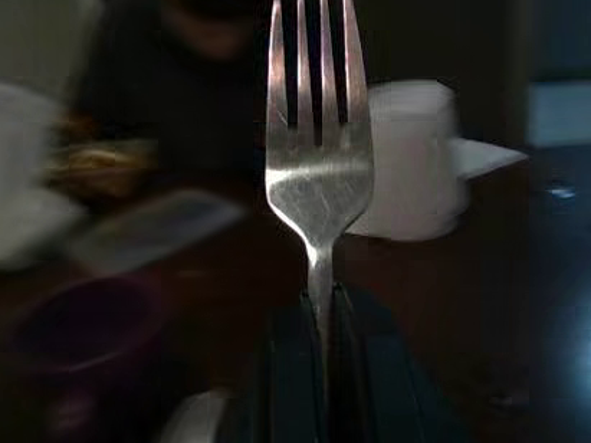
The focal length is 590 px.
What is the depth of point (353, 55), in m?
0.135
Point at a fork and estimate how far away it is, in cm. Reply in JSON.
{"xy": [318, 183], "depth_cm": 12.0}
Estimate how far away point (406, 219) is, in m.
0.478
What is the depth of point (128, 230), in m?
0.596
